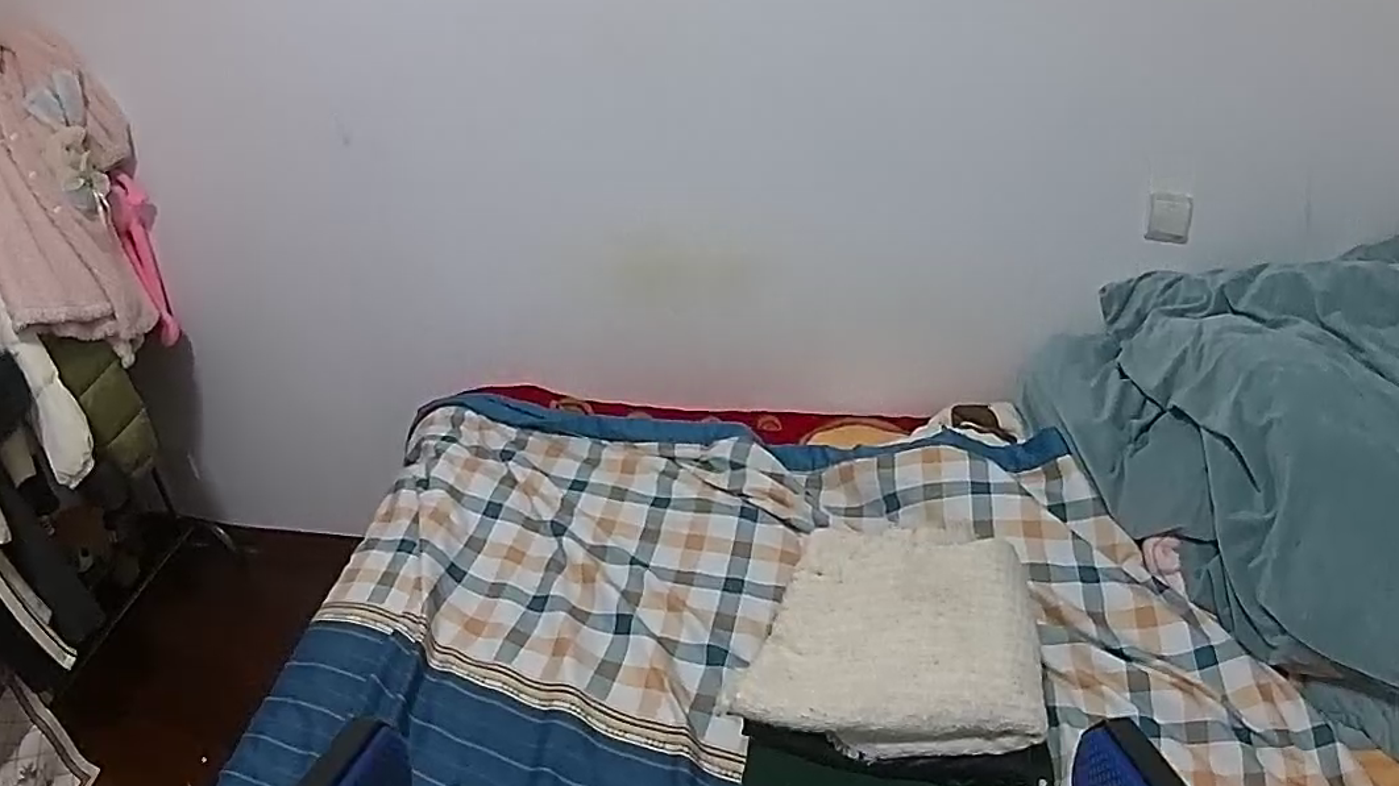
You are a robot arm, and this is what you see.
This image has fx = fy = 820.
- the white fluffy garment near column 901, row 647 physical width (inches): 13.1
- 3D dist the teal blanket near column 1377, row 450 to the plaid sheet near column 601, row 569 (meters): 1.272
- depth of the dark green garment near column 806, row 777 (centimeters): 96.5
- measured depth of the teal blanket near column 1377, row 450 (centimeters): 91.6
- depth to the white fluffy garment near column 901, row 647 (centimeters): 92.4
